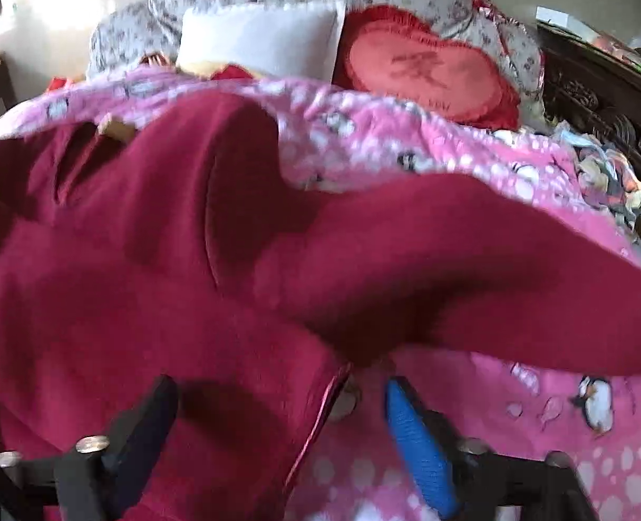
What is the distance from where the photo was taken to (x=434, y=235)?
15.3 centimetres

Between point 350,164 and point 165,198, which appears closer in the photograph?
point 165,198

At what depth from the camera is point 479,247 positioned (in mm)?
153

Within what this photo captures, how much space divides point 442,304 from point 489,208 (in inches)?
2.59

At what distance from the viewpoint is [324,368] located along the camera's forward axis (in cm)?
11.1

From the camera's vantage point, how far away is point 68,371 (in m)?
0.103

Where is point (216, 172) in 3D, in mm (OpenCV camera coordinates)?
(-50, -44, 150)

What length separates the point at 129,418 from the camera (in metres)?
0.069

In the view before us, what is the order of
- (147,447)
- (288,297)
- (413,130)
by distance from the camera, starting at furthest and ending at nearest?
(413,130) → (288,297) → (147,447)

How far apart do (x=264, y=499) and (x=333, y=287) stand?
0.089 meters

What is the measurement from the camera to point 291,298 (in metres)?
0.132

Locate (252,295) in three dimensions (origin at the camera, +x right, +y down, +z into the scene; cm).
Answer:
(-2.8, 1.4, 13.2)

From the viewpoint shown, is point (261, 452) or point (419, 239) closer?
point (261, 452)

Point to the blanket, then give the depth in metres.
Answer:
[539,427], 0.134 metres

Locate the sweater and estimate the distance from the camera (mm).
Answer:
(118, 298), 127 mm

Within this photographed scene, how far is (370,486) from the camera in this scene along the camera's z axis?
118mm

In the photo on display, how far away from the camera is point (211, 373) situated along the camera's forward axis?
0.114m

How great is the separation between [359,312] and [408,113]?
0.301 m

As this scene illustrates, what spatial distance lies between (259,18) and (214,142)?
65.5cm
